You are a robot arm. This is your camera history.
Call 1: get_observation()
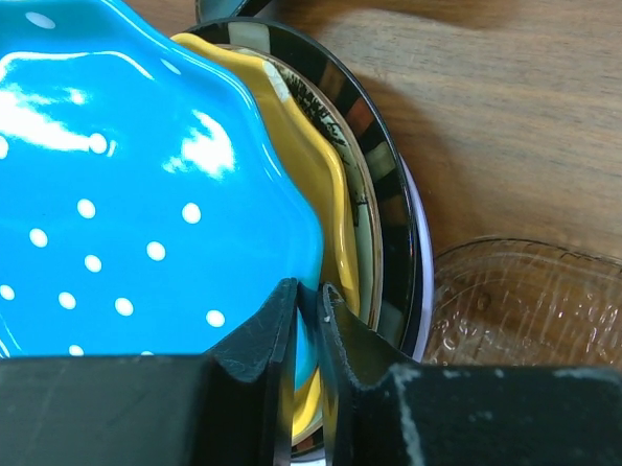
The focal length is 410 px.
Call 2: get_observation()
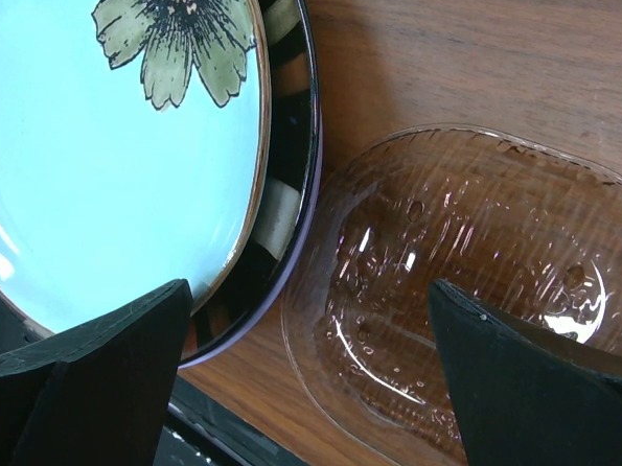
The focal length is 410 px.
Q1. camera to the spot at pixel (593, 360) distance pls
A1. 7.4 centimeters

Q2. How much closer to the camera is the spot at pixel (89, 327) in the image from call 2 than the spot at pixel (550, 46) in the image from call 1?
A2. 7.7 centimeters

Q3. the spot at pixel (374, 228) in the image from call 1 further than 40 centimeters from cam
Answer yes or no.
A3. No

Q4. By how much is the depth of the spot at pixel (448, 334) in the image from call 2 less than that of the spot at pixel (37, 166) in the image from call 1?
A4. 3.7 centimeters

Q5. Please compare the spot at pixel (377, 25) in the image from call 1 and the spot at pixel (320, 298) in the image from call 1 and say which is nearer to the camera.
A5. The spot at pixel (320, 298) in the image from call 1

